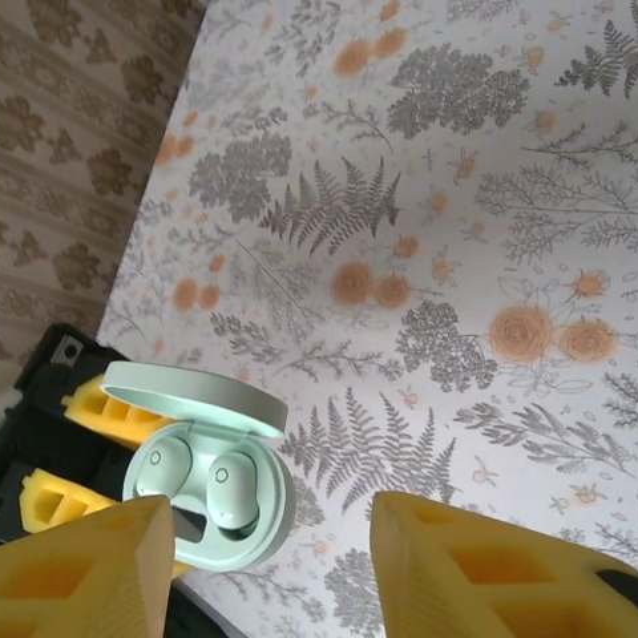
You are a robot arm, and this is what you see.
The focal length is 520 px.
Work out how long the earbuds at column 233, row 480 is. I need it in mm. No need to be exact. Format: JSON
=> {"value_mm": 22}
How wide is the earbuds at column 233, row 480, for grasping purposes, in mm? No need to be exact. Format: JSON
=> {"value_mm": 14}
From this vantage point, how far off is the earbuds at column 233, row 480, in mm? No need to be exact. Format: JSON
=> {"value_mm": 148}
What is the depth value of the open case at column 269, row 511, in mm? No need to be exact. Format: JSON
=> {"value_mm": 145}
